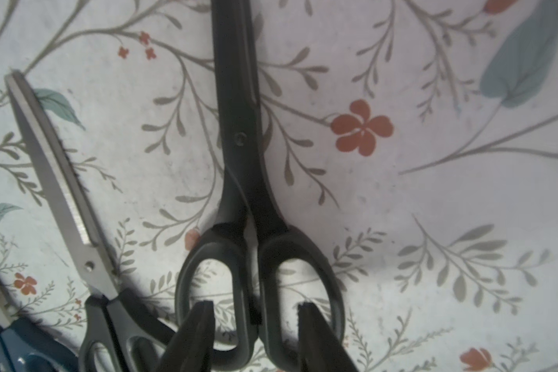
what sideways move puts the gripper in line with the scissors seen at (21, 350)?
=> Just about 12.5 cm to the left.
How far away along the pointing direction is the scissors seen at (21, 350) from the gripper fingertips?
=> Something like 2.1 cm.
